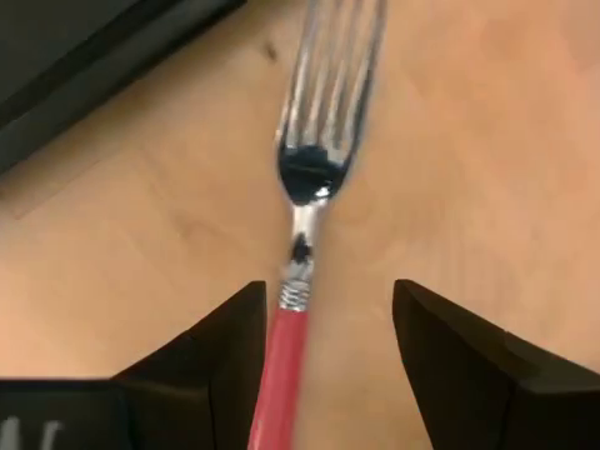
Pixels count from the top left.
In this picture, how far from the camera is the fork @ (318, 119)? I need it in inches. Maybe 5.0 inches.
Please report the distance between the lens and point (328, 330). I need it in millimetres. Close to 146 millimetres.
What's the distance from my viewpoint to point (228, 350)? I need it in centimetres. 6.6 centimetres from the camera.
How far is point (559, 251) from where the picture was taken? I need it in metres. Around 0.142 metres.
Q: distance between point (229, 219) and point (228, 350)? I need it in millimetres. Estimated: 73 millimetres.
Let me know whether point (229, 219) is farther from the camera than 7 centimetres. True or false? True
